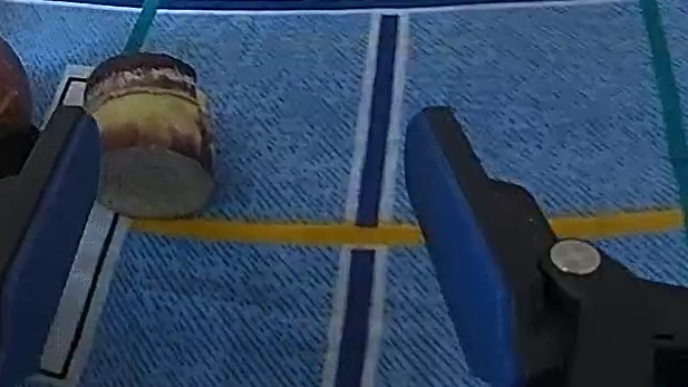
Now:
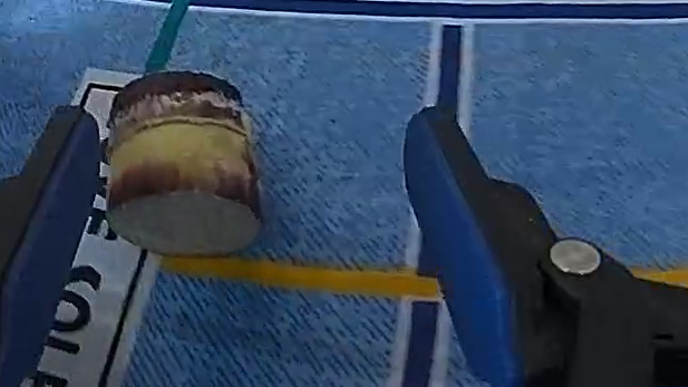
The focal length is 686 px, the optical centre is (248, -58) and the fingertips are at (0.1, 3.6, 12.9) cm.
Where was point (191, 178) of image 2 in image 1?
[148, 136]
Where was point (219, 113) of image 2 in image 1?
[174, 85]
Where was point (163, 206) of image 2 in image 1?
[128, 170]
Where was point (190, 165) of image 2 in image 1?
[147, 125]
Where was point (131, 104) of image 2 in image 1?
[99, 81]
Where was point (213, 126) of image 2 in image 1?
[169, 95]
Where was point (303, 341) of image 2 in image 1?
[255, 287]
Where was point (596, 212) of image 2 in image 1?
[519, 168]
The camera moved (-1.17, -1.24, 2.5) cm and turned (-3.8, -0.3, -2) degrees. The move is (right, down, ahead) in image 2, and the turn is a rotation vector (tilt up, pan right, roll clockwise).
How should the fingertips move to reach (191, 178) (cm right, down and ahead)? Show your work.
Same point in image 1: (148, 136)
Lens distortion: small
Without the rotation = (148, 136) rotated by (3.8, 0.3, 2) degrees = (147, 84)
Parallax in y = 84 - 178 = -94 px
Pixels from centre = 84 - (-58) = 142 px
Depth = (focal length × move down - pixels from centre × move ahead) / parallax = (686 × (-1.24) - 142 × 2.5) / (-94) = (-850.64 - 355) / (-94) = -1205.64 / (-94) = 12.8 cm
Right of the camera ≈ -1.1 cm
Down from the camera ≈ 4.6 cm
Offset = (right, down, depth) - fingertips = (-1.1, 4.6, 12.8) - (0.1, 3.6, 12.9) = (-1.2, 1.0, -0.1) cm
Would closing now pinch that exact spot? yes
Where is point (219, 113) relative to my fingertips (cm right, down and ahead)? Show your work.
Same point in image 1: (174, 85)
Lens distortion: small
Without the rotation = (174, 85) rotated by (3.8, 0.3, 2) degrees = (174, 35)
Parallax in y = 35 - 113 = -78 px
Pixels from centre = 35 - (-58) = 93 px
Depth = (focal length × move down - pixels from centre × move ahead) / parallax = (686 × (-1.24) - 93 × 2.5) / (-78) = (-850.64 - 232.5) / (-78) = -1083.14 / (-78) = 13.9 cm
Right of the camera = (x - centre x) × depth / focal length = (219 - 248) × 13.9 / 686 = -0.6 cm
Down from the camera = (y - centre y) × depth / focal length = (113 - (-58)) × 13.9 / 686 = 3.5 cm
Offset = (right, down, depth) - fingertips = (-0.6, 3.5, 13.9) - (0.1, 3.6, 12.9) = (-0.7, -0.1, 1.0) cm
Would closing now pinch that exact spot? maybe
